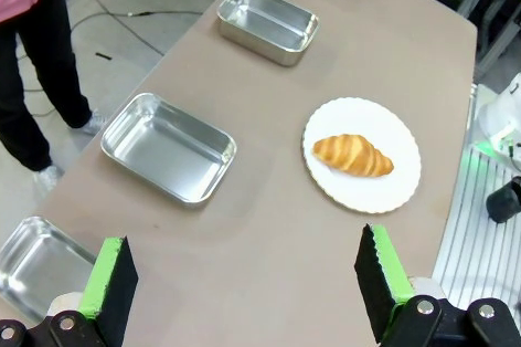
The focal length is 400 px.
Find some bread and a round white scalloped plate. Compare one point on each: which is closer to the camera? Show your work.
Bread: pixel (349, 153), depth ≈ 62.5 cm
Round white scalloped plate: pixel (365, 118), depth ≈ 69.9 cm
Comparison: 62.5 < 69.9
Closer: bread
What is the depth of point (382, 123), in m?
0.70
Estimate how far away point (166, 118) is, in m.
0.64
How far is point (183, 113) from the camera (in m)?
0.62
